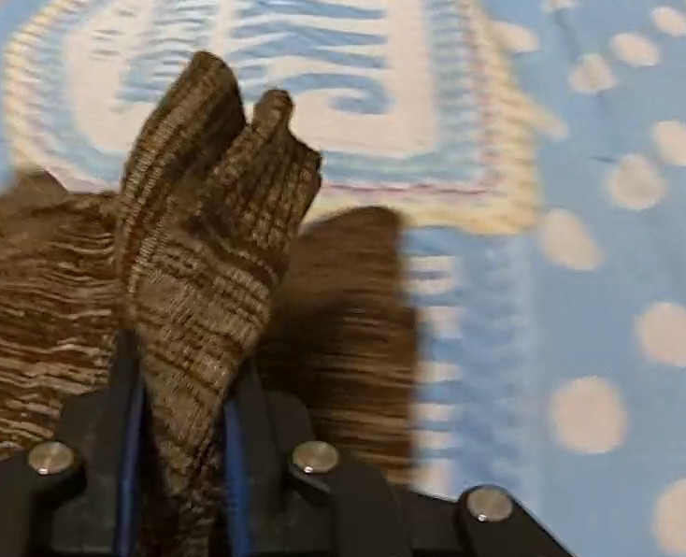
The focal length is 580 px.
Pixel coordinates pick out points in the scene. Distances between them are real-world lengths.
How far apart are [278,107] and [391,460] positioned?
0.121 m

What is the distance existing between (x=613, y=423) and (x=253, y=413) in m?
0.159

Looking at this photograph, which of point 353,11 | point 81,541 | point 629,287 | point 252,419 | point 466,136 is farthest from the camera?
point 353,11

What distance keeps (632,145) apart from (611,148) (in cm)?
1.3

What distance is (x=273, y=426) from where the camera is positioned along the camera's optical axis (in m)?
0.089

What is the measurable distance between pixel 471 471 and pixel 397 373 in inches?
1.79

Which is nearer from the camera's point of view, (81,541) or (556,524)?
(81,541)

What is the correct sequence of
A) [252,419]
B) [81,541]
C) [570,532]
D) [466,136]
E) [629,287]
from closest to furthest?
[81,541] → [252,419] → [570,532] → [629,287] → [466,136]

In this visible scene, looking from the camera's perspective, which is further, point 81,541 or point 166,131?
point 166,131

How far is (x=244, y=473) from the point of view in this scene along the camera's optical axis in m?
0.077

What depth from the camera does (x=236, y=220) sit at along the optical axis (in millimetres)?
132

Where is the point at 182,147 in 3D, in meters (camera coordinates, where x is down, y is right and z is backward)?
(-0.032, -0.039, -0.135)

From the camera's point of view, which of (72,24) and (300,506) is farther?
(72,24)

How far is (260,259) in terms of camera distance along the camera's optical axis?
0.130 m

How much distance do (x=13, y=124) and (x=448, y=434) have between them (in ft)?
0.958

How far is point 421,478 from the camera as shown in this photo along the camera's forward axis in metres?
0.187

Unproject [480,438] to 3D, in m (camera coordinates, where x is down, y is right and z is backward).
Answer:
(0.056, 0.051, -0.194)

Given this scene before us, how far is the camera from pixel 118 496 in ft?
0.229

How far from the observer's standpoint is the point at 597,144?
26.0 cm

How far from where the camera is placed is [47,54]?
12.94 inches

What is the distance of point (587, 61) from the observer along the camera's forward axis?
0.291m

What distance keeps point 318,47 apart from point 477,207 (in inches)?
5.45

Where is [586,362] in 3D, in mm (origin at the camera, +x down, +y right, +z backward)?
(33, 95, -205)
